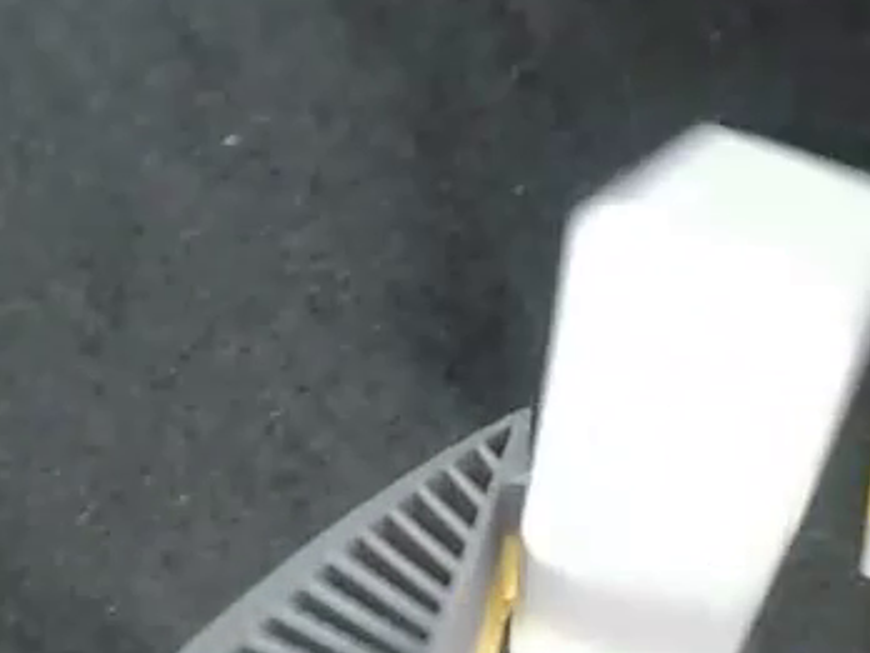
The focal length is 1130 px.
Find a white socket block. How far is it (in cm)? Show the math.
Location: (733, 271)
Endpoints: (545, 377), (814, 485)
Size in the image = sqrt((814 - 545)**2 + (485 - 377)**2) = 290 px
Actual size ~ 2.4 cm
Distance from the camera = focal length * actual size / size in the image = 1130 * 2.4 / 290 = 9.4 cm
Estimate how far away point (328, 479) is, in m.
0.116
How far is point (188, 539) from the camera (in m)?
0.120
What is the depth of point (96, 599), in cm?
12.3
